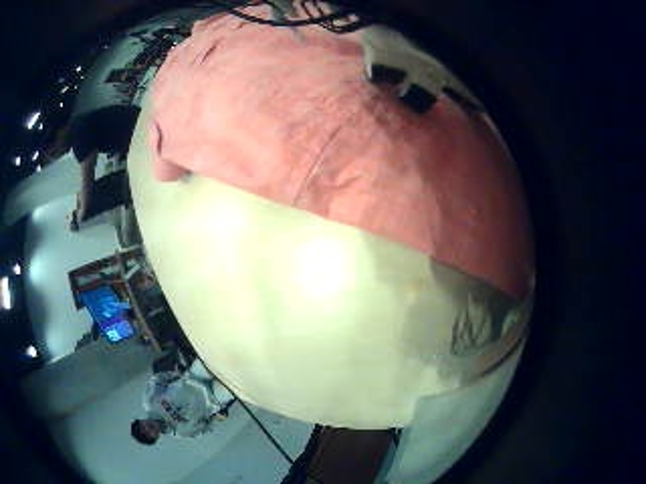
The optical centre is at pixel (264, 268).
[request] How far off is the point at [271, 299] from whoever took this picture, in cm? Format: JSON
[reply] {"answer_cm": 11.7}
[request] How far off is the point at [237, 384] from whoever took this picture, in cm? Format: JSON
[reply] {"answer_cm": 24.0}
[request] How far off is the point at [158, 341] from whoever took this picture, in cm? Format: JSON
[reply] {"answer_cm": 75.9}
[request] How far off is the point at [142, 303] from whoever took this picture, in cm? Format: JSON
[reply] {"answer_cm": 80.4}
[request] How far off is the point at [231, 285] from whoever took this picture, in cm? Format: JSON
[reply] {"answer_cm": 14.2}
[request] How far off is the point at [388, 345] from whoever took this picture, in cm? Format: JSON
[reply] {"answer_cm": 7.1}
